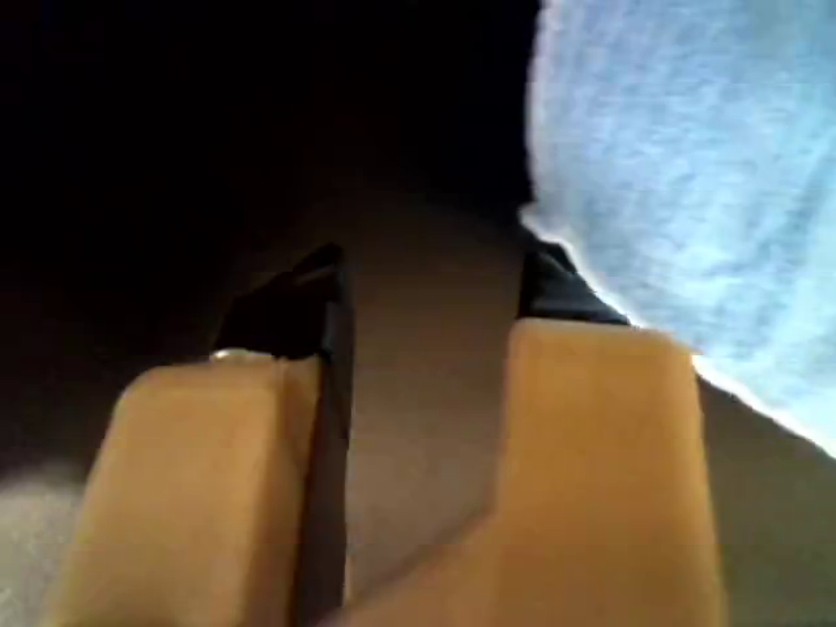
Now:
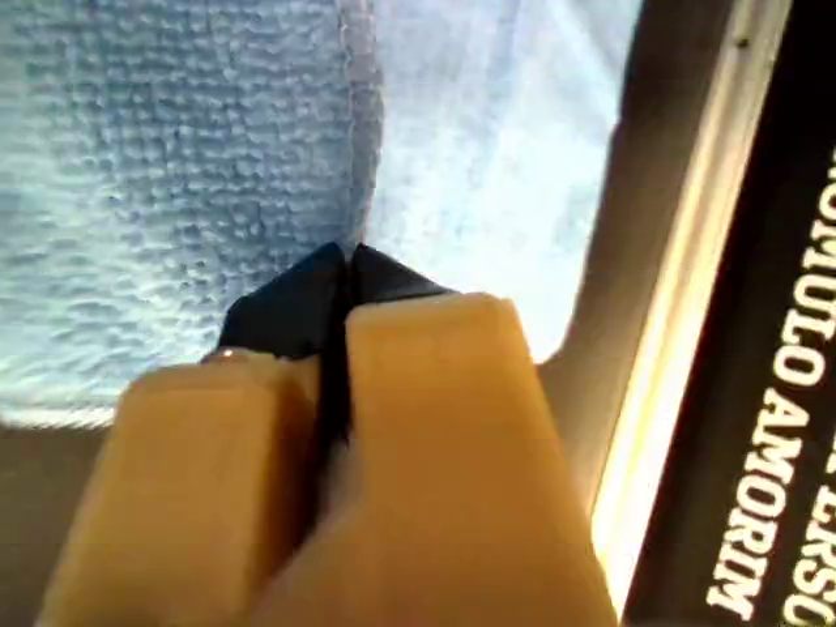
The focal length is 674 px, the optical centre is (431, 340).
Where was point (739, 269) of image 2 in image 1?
out of view
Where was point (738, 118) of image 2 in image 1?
out of view
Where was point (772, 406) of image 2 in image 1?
out of view
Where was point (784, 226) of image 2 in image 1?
out of view
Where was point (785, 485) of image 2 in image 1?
out of view
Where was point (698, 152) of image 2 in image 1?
out of view
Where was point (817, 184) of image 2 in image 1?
out of view
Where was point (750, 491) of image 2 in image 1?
out of view
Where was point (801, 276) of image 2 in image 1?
out of view
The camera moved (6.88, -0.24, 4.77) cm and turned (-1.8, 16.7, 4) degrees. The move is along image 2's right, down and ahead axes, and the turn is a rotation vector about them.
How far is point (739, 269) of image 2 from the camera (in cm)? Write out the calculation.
Same point in image 1: out of view, so can't triangulate
Estimated depth: about 43.5 cm
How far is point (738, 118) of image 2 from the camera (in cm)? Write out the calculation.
Same point in image 1: out of view, so can't triangulate
Estimated depth: about 38.1 cm
